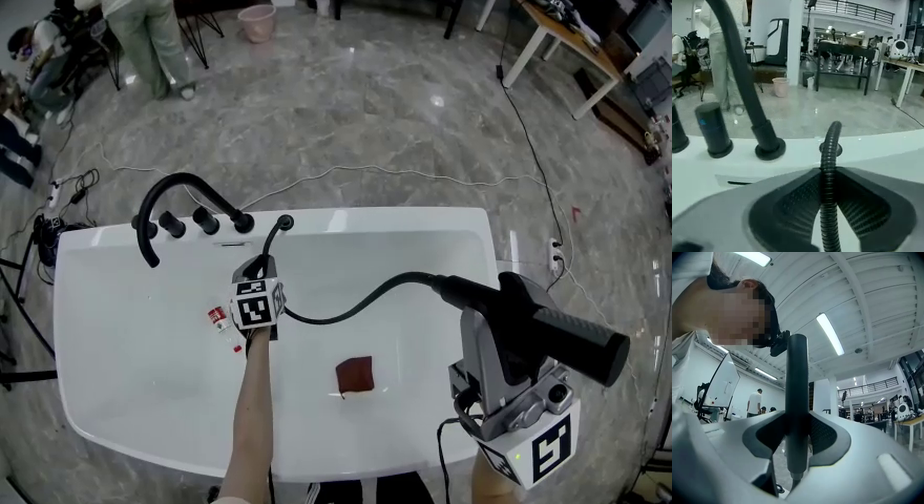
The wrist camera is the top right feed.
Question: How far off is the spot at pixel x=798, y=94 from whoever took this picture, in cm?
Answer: about 204.2 cm

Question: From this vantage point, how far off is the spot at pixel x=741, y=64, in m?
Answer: about 0.164 m

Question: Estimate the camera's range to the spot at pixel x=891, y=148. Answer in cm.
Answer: about 22.3 cm

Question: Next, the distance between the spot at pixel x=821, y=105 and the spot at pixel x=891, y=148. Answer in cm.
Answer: about 152.2 cm

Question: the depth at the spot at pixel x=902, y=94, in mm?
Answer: about 1588 mm

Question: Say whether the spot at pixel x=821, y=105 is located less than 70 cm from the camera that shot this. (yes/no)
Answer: no

